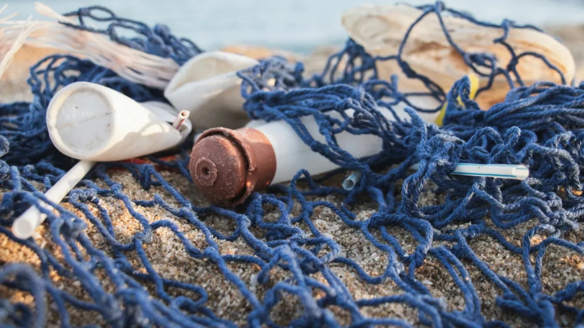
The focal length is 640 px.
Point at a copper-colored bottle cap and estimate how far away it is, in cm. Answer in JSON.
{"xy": [232, 164], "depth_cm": 37.7}
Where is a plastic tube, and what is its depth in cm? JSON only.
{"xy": [53, 196], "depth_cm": 35.6}
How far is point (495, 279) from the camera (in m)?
0.333
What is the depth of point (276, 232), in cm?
36.9
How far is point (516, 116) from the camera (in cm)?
39.6
